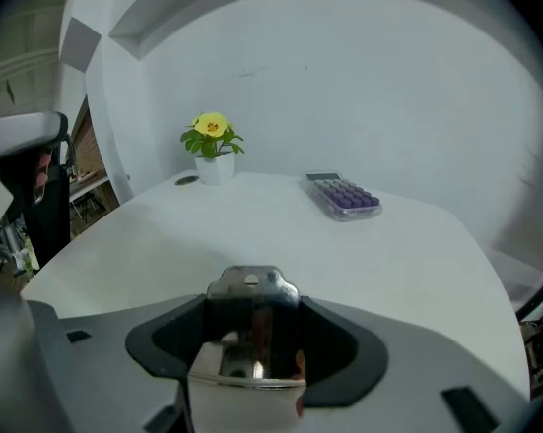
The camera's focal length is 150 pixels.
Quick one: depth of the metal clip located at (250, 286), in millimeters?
96 mm
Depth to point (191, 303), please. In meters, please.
0.080 m
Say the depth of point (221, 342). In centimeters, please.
8.1 cm
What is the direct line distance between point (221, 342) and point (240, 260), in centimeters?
8.5 cm
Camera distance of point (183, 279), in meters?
0.129 m
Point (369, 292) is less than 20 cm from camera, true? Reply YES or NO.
YES
